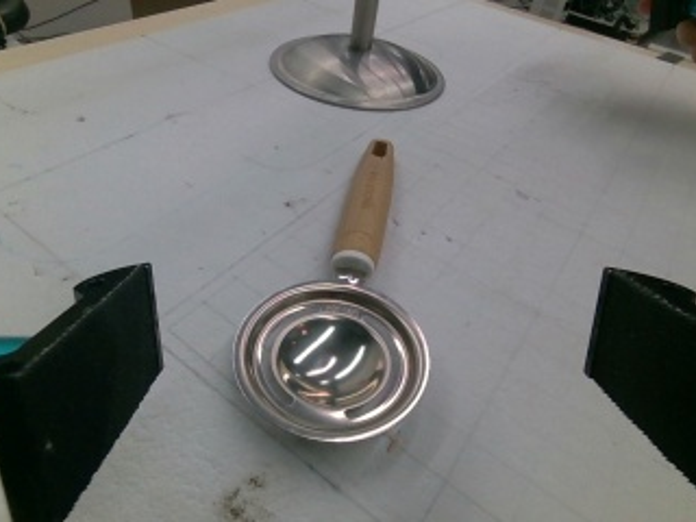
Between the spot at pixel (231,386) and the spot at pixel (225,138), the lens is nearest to the spot at pixel (231,386).
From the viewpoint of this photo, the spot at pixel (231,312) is 20.0 centimetres away.
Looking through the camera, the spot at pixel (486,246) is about 25.6 centimetres away.
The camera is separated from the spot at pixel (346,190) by 27.5 centimetres.
